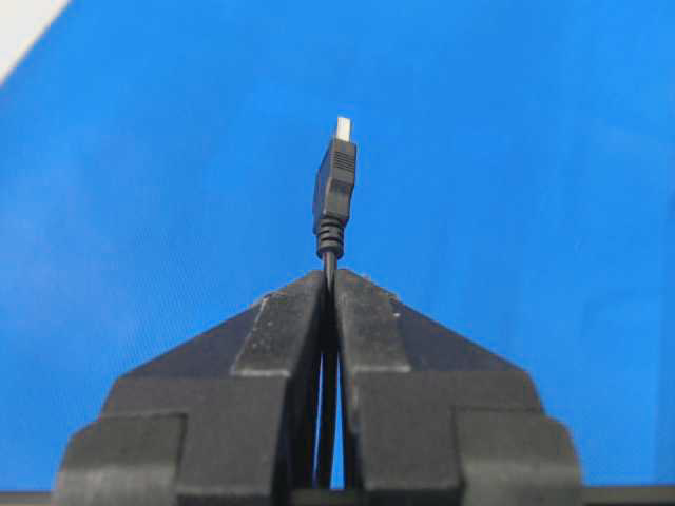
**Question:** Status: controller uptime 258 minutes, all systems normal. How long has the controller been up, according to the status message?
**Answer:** 258 minutes

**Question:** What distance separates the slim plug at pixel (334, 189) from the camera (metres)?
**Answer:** approximately 0.154 meters

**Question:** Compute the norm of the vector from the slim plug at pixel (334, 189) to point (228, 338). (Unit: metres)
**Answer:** approximately 0.058 meters

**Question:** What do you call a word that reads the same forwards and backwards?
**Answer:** It's called a palindrome.

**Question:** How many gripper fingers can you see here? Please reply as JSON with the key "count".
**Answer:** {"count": 2}

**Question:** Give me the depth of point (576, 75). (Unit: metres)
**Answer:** approximately 0.343 meters

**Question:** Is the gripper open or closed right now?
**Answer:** The gripper is closed around a thin black cable.

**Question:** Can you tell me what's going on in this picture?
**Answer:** A black gripper is holding a thin black cable with a USB-style plug on its end, above a bright blue surface.

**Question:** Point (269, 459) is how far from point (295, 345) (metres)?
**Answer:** approximately 0.031 meters

